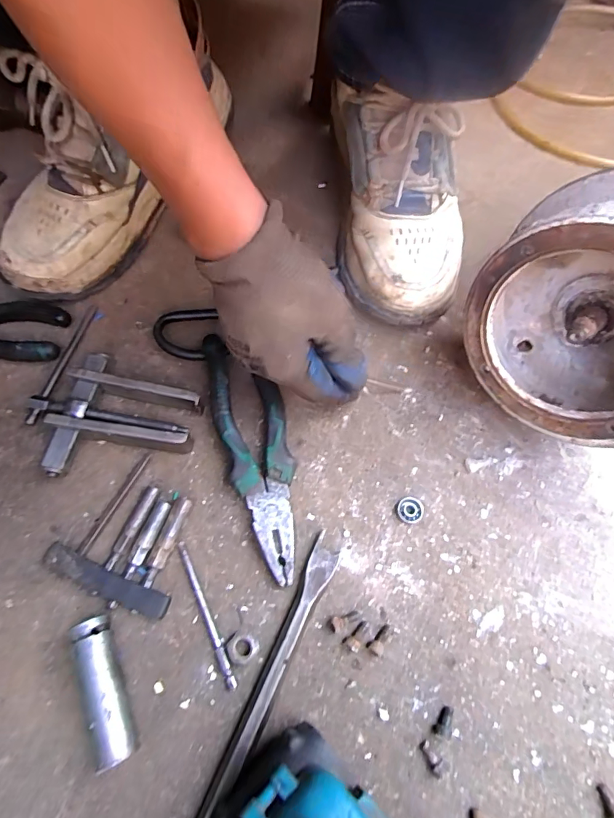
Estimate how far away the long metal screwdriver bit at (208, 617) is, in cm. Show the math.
Opposite edges: (182, 542), (233, 690)
True size across the line of sight ≈ 10.6 cm
Size in the image = sqrt((233 - 182)^2 + (690 - 542)^2) = 157 px
Focal length ≈ 460 px
Distance from the camera = focal length * true size / size in the image = 460 * 10.6 / 157 = 31.1 cm
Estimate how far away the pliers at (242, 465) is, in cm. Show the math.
Opposite edges: (210, 335), (287, 586)
True size across the line of sight ≈ 19.7 cm
Size in the image = sqrt((287 - 210)^2 + (586 - 335)^2) = 263 px
Distance from the camera = focal length * true size / size in the image = 460 * 19.7 / 263 = 34.5 cm
